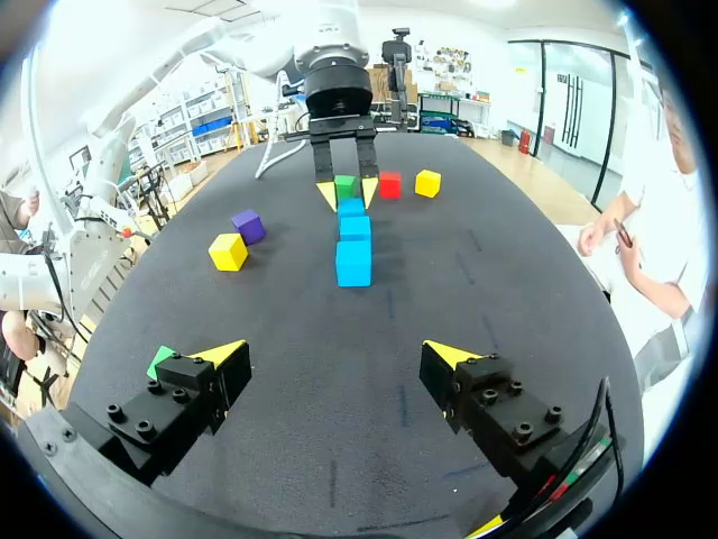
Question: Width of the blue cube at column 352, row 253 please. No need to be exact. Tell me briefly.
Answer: roughly 3 centimeters

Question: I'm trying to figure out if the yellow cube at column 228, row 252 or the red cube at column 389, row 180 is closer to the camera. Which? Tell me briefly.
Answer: The yellow cube is closest.

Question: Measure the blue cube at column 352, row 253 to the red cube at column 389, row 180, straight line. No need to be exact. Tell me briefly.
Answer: I get 17 centimeters.

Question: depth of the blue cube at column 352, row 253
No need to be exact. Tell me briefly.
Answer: It's roughly 21 centimeters from the lens.

